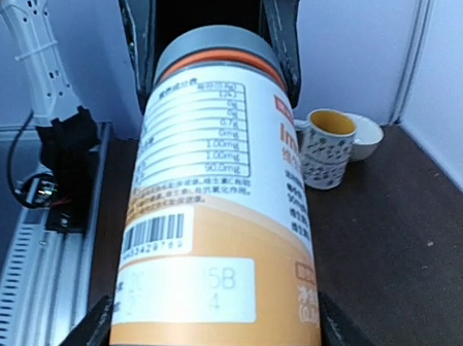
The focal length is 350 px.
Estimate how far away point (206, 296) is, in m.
0.064
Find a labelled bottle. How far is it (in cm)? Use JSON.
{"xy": [217, 290], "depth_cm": 6.4}
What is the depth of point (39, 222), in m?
0.490
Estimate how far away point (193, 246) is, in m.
0.071
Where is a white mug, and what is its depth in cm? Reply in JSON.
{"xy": [329, 136], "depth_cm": 53.0}
